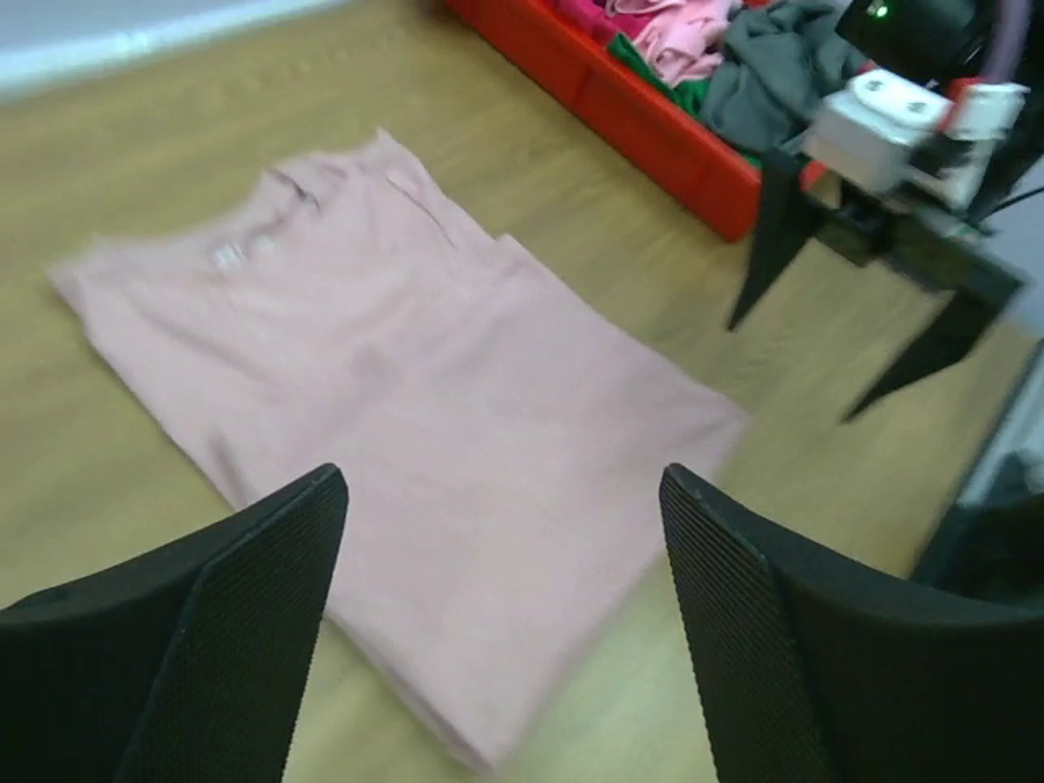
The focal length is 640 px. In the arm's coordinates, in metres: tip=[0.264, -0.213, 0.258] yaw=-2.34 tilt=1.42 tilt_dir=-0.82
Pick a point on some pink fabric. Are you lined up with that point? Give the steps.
Pink fabric: pixel (356, 330)
Going straight down, the gripper lands at: (386, 647)
Offset right in the picture ~ -0.041 m
Offset up in the picture ~ 0.202 m
Picture right, in the arm's axes = (cos(yaw), sin(yaw)) = (cos(-2.34), sin(-2.34)) = (-0.696, -0.718)
Picture up, in the arm's axes = (-sin(yaw), cos(yaw)) = (0.718, -0.696)
Move = offset right * picture right + offset up * picture up = -0.041 * (-0.696, -0.718) + 0.202 * (0.718, -0.696) = (0.174, -0.111) m
Target = tip + move = (0.264, -0.213) + (0.174, -0.111) = (0.438, -0.324) m
Distance to move = sqrt(0.174**2 + (-0.111)**2) = 0.206 m
Lined up (within 0.02 m)? 0.206 >= 0.02, so no
